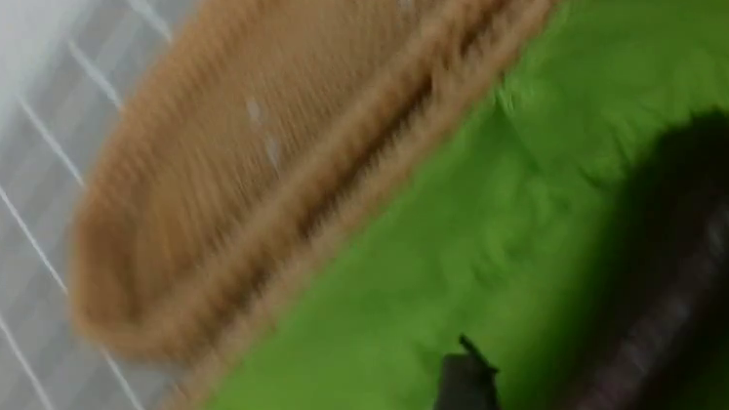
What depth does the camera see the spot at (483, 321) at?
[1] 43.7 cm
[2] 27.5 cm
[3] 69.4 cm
2

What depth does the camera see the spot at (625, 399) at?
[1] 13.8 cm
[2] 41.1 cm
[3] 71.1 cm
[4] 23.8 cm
4

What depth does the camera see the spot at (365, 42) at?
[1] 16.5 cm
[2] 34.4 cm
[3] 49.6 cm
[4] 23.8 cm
2

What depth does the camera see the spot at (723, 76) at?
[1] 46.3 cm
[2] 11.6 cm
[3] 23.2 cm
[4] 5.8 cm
3

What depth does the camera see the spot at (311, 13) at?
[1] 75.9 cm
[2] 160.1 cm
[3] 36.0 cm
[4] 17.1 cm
3

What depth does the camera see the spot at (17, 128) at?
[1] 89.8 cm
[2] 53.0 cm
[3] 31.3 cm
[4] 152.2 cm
2

